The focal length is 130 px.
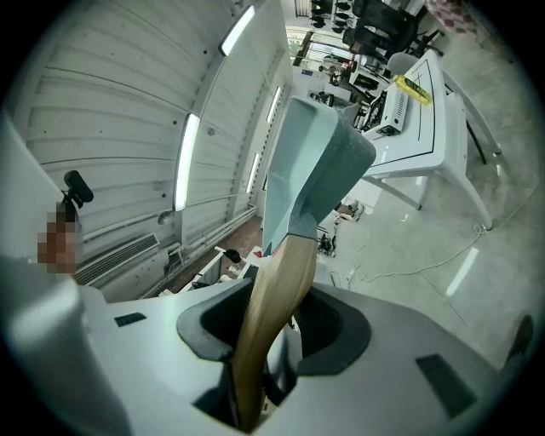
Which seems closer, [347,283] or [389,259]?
[389,259]

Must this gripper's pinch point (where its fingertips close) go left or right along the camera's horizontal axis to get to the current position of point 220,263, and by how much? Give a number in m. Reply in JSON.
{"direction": "left", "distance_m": 0.813}

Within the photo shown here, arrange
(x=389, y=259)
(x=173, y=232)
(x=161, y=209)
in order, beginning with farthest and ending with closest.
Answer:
(x=173, y=232) > (x=161, y=209) > (x=389, y=259)

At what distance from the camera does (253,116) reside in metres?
2.95

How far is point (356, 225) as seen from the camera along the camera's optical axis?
1969 millimetres

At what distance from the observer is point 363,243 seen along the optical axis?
1.61 m

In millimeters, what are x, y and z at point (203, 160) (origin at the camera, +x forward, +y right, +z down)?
(2079, -1296, -1060)

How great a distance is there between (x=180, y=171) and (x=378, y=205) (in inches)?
103.20

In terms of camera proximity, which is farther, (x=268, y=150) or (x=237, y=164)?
(x=268, y=150)

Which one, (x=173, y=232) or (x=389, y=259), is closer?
(x=389, y=259)

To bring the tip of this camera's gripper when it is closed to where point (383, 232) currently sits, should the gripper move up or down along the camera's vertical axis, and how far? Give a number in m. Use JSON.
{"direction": "down", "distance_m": 0.115}

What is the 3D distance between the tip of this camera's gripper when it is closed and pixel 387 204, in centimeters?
189.7

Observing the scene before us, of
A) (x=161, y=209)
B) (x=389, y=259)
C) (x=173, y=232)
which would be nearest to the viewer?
(x=389, y=259)

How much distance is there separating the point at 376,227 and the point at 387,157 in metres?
1.30

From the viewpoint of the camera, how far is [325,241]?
2.75m

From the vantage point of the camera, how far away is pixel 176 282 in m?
1.66

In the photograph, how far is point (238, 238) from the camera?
3602 millimetres

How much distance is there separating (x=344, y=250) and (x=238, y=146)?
134.83 inches

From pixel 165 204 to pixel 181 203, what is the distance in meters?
0.44

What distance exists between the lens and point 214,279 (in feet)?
5.66

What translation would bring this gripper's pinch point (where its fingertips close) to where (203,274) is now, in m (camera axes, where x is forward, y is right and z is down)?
(1.222, -0.820, 0.611)

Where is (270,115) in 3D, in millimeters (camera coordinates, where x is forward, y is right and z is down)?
(3142, -93, -2975)

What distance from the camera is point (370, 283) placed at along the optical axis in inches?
46.15

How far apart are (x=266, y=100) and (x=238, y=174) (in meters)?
2.49

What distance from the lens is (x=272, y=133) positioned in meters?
4.55

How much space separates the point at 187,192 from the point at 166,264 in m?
1.24

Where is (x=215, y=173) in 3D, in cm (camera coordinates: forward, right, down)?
(258.3, -127.8, -97.8)
